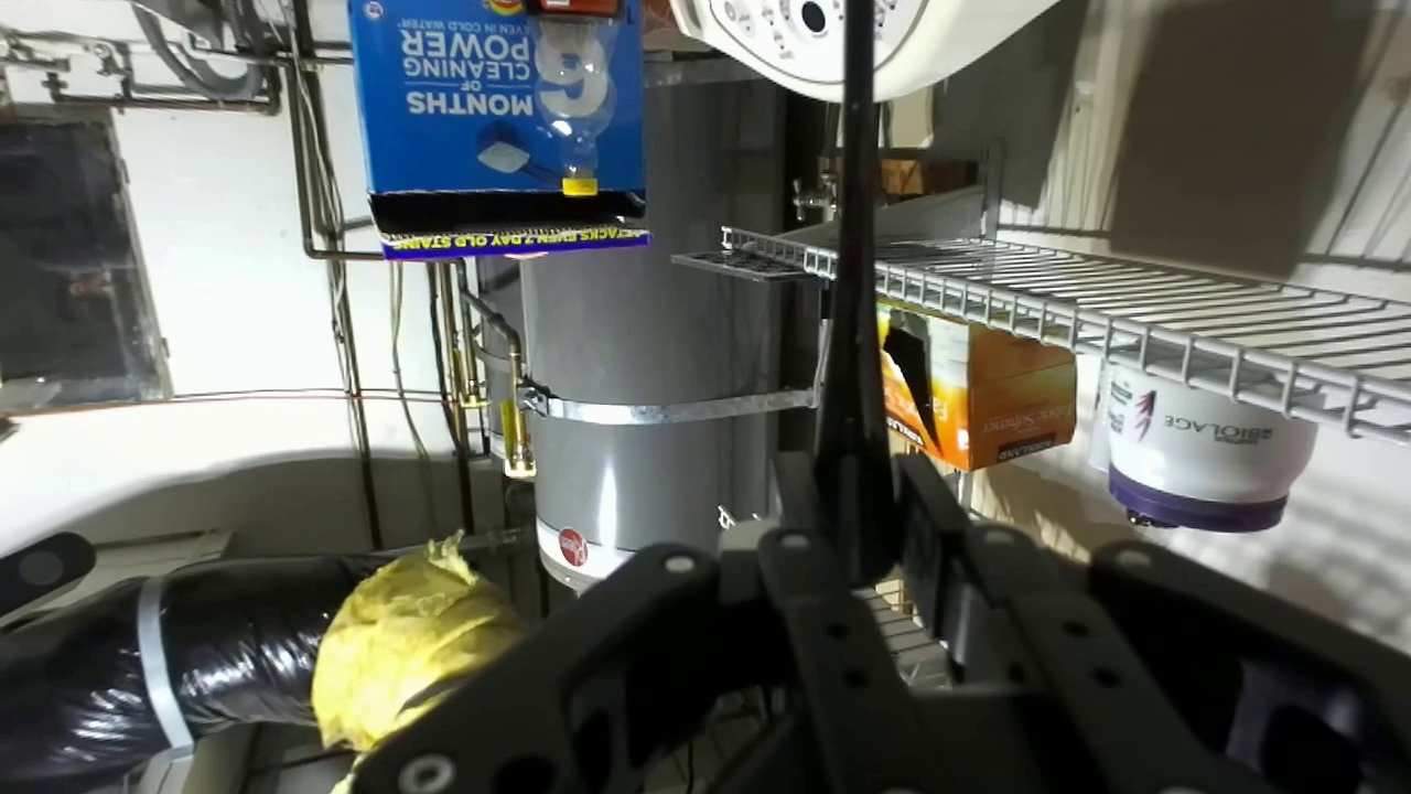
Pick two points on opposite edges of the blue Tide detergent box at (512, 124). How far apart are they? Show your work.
Real size ≈ 28.8 cm
Endpoints: (364, 130), (641, 120)
Apparent size = √((641 − 364)² + (130 − 120)²) = 277 px
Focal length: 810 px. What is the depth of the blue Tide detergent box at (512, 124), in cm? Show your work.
Distance = focal length × real size ÷ apparent size = 810 × 28.8 ÷ 277 = 84.2 cm
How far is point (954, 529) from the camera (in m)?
0.134
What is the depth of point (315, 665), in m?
1.777
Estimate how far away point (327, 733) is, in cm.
176.4
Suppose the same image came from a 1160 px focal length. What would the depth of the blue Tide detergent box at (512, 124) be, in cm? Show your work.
Distance = focal length × real size ÷ apparent size = 1160 × 28.8 ÷ 277 = 120.6 cm
